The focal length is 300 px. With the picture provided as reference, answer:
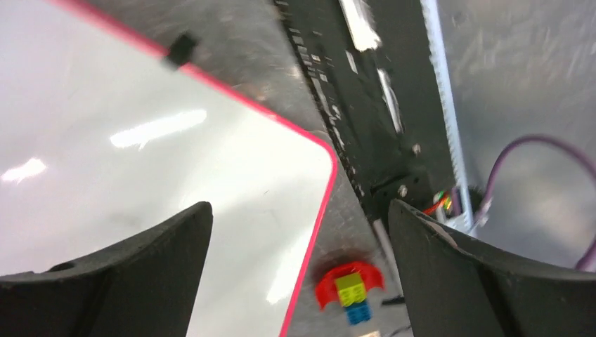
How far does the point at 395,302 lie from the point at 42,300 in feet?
1.668

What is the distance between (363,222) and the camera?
391mm

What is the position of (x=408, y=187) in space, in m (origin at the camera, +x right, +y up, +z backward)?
(0.128, -0.022, -0.367)

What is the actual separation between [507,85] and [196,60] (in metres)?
0.318

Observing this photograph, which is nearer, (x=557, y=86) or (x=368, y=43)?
(x=368, y=43)

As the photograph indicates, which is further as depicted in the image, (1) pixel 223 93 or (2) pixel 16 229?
(1) pixel 223 93

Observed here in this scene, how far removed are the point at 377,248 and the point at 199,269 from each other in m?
0.329

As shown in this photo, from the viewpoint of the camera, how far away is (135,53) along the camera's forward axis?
222 millimetres

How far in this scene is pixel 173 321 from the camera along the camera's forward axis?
0.107 meters

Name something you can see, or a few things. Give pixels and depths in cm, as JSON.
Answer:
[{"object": "board", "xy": [140, 161], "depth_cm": 21.4}]

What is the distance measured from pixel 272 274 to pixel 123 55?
20.1 cm

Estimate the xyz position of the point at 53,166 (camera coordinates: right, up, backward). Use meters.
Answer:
(-0.159, 0.002, -0.191)

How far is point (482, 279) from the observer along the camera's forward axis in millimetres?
68

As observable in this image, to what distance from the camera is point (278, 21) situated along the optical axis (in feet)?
0.852

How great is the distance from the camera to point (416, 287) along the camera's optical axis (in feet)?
0.369

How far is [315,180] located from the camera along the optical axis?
277 millimetres

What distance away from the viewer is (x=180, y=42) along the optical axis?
23.6 centimetres

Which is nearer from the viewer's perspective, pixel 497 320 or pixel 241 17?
pixel 497 320
